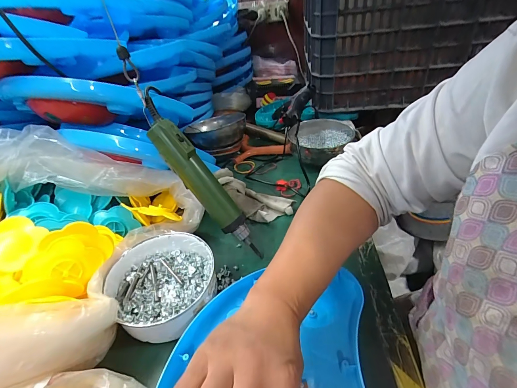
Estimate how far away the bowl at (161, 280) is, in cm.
39.4
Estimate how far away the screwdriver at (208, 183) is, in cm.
42.9
